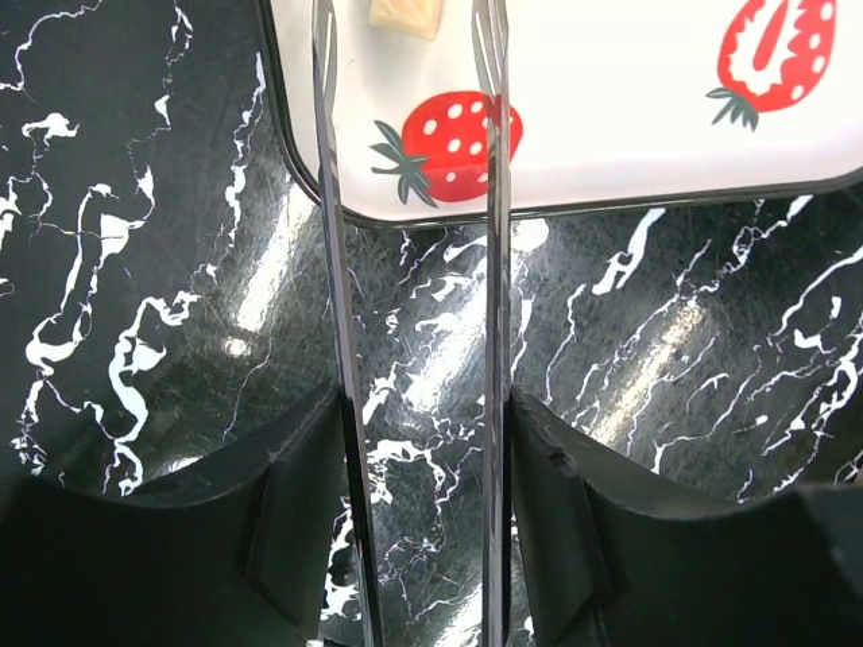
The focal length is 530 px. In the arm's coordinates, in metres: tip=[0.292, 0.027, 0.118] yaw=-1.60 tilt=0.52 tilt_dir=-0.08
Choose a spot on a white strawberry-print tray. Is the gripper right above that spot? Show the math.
White strawberry-print tray: at (657, 101)
Going straight down, the gripper lands at: (422, 291)
Offset right in the image: about 0.097 m
Offset up in the image: about 0.085 m
Image right, in the arm's axes = (cos(yaw), sin(yaw)) = (cos(-1.60), sin(-1.60)) = (-0.029, -1.000)
Image up, in the arm's axes = (-sin(yaw), cos(yaw)) = (1.000, -0.029)
Move = offset right * image right + offset up * image up = 0.097 * (-0.029, -1.000) + 0.085 * (1.000, -0.029) = (0.082, -0.099) m
New position = tip + move = (0.292, 0.027) + (0.082, -0.099) = (0.374, -0.072) m
Distance to move = sqrt(0.082^2 + (-0.099)^2) = 0.129 m
Lined up (within 0.02 m)? 0.129 >= 0.02, so no
